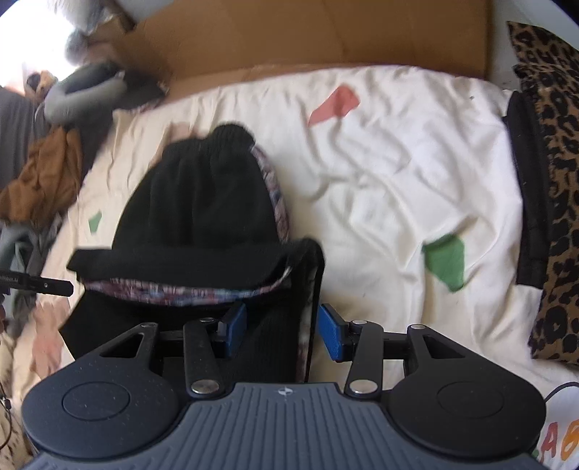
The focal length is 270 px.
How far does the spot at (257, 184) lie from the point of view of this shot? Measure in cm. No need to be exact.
24
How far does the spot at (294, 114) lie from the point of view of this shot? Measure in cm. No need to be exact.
33
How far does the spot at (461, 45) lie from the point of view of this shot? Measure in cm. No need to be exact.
22
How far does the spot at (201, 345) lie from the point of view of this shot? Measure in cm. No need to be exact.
8
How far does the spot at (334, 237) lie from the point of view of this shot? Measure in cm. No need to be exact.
24
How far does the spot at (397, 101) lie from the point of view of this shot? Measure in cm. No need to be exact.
27
